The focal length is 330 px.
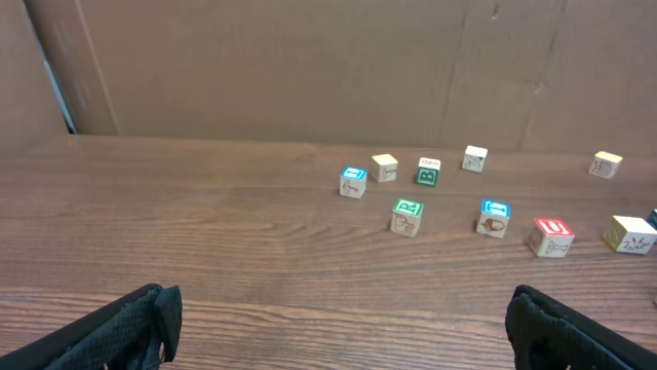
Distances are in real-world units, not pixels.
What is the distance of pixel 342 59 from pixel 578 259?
1.421 ft

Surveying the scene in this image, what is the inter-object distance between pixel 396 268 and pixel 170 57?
535 millimetres

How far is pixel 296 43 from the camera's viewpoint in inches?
21.86

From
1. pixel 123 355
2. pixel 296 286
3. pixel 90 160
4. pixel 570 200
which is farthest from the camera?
pixel 90 160

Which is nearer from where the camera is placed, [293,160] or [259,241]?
[259,241]

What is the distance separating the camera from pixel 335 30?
538 mm

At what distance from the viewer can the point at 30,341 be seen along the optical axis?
0.866ft

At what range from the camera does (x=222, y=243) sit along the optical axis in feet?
1.213

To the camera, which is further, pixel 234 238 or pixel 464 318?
pixel 234 238

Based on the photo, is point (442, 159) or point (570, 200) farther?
point (442, 159)

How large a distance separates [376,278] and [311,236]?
0.301 ft

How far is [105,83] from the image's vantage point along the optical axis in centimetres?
63.4

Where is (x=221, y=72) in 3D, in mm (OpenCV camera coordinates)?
(-194, -203, 595)

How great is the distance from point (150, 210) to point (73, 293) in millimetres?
137

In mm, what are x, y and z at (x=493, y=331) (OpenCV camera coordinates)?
(137, 122, 277)

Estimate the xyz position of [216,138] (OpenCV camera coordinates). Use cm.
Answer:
(-22.7, -9.5, 66.6)

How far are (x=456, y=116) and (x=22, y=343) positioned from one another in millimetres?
624

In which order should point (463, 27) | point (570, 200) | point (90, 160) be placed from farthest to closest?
1. point (90, 160)
2. point (463, 27)
3. point (570, 200)

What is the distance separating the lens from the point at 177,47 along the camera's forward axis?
0.582 m

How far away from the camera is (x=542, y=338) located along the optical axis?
0.078m

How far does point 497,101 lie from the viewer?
1.873 feet

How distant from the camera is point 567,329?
2.73 inches

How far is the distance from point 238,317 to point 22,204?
0.370 meters
